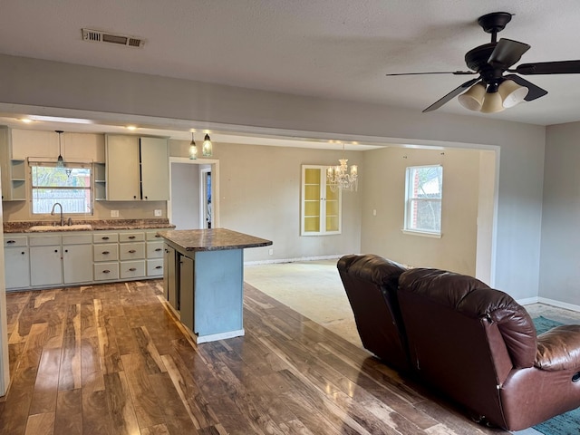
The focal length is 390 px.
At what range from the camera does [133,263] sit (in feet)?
20.0

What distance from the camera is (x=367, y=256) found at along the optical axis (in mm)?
3078

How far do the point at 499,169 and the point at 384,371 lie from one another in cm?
332

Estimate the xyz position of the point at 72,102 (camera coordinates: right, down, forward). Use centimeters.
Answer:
(-169, -89, 306)

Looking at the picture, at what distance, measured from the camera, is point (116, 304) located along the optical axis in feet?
16.1

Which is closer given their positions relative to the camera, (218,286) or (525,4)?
(525,4)

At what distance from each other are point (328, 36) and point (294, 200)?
19.0ft

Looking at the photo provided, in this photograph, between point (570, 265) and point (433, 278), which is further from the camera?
point (570, 265)

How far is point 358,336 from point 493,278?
7.77 feet

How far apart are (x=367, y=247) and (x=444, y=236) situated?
2252 mm

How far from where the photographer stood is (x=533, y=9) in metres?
2.07

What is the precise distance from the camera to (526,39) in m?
2.49

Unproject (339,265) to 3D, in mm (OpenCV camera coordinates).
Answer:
(403, 388, 3211)

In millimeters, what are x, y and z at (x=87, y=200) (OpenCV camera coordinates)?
(-3261, -270, 6344)

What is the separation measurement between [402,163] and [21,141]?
635cm

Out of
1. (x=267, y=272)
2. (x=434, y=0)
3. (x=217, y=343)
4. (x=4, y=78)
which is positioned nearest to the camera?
(x=434, y=0)

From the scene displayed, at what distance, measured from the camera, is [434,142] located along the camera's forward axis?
461 cm

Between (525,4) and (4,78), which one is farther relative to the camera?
(4,78)

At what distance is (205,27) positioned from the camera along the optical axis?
2334 millimetres

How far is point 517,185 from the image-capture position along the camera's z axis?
17.2 feet

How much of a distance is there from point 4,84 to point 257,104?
6.46 ft

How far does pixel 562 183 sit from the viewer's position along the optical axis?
17.1 feet

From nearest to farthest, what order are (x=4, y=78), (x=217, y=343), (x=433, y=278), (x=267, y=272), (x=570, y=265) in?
(x=433, y=278)
(x=4, y=78)
(x=217, y=343)
(x=570, y=265)
(x=267, y=272)
